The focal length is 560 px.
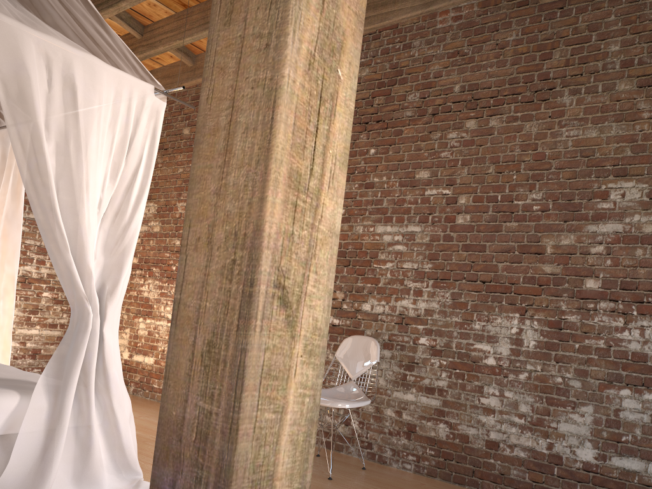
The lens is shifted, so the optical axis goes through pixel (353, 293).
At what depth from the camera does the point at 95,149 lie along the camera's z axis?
267 centimetres

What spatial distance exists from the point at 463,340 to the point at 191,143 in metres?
3.49

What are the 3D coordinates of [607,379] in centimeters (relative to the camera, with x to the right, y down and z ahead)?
(146, 50, 324)

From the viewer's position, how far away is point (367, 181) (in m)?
4.33

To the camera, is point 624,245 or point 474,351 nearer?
point 624,245

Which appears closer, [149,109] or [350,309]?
[149,109]

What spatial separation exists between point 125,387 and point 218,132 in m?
1.96

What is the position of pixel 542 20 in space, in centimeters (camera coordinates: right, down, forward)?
(123, -179, 368)

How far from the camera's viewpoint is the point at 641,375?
3143mm

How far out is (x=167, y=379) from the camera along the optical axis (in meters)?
1.38

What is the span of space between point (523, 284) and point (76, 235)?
8.43ft

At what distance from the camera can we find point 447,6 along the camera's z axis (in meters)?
4.06

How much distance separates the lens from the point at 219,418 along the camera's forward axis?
1267mm

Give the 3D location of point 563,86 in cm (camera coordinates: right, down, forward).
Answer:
(132, -131, 355)

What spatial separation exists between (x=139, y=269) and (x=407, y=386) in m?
3.35

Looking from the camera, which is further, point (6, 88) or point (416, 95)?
point (416, 95)

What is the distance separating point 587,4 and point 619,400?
2445 mm

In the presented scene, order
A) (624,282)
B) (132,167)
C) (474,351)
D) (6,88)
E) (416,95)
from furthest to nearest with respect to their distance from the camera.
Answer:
(416,95)
(474,351)
(624,282)
(132,167)
(6,88)

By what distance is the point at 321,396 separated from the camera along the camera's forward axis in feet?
11.9

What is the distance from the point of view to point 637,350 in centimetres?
317

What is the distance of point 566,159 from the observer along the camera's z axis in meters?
3.50

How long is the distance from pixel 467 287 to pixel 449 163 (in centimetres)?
89

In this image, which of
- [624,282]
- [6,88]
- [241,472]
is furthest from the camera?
[624,282]
